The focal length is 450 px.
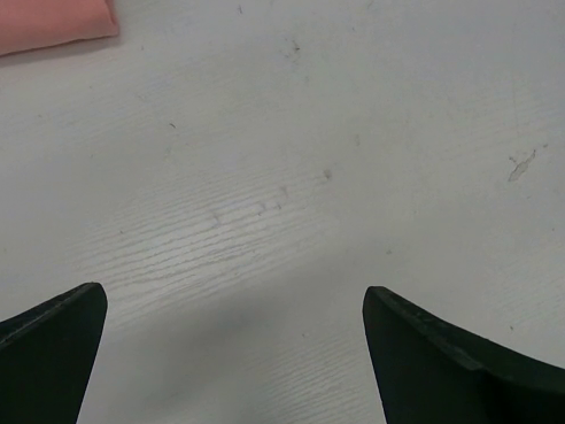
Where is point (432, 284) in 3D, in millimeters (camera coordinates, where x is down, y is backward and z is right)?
(46, -288, 95)

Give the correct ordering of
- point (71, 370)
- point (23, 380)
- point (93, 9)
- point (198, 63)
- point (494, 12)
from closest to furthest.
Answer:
point (23, 380)
point (71, 370)
point (93, 9)
point (198, 63)
point (494, 12)

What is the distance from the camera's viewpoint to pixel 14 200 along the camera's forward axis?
0.856 feet

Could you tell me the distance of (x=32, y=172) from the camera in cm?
26.5

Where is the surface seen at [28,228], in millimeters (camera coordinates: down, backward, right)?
(9, -260, -154)

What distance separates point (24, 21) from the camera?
249 millimetres

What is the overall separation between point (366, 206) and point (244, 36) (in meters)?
0.14

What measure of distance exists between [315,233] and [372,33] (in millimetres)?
140

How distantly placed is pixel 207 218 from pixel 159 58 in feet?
0.35

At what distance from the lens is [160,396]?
0.25 meters

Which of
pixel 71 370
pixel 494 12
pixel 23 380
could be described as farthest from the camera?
pixel 494 12

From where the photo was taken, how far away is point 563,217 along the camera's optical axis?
30.8 centimetres

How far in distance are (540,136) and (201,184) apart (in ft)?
0.75

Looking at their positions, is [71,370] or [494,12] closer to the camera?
[71,370]

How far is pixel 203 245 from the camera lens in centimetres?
27.2

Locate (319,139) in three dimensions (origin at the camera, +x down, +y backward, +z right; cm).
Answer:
(-4.6, -29.3, 2.3)

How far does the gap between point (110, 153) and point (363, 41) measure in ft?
0.59

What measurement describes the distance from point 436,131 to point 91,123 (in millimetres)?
222

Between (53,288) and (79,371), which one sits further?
(53,288)

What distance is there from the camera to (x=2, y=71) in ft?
0.89

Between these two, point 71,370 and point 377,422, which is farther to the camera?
point 377,422

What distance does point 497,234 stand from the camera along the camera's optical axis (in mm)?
300

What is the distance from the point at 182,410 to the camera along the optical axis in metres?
0.26
